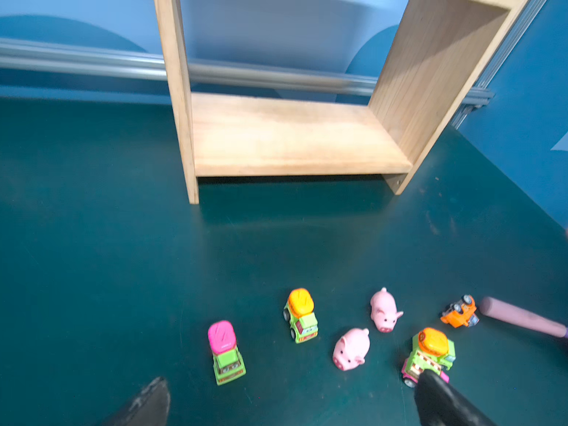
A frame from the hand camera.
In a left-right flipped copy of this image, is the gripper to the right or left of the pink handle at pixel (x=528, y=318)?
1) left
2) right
2
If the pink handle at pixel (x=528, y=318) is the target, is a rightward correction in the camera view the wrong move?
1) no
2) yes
1
